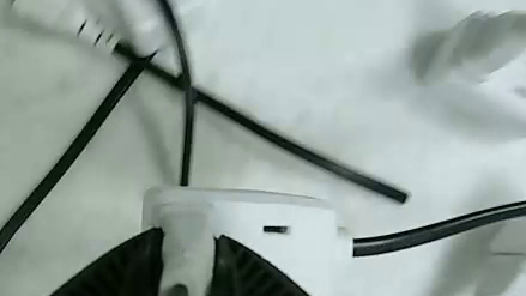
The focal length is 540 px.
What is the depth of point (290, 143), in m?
0.201
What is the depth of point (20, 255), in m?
0.192
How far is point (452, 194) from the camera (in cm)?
21.0
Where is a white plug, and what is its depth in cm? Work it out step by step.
Pixel: (482, 68)
Edges: (495, 124), (500, 14)
Apparent span = sqrt((500 - 495)^2 + (124 - 14)^2) = 110 px
Physical span: about 4.3 cm
Distance from the camera = focal length * physical span / apparent span = 540 * 4.3 / 110 = 21.1 cm
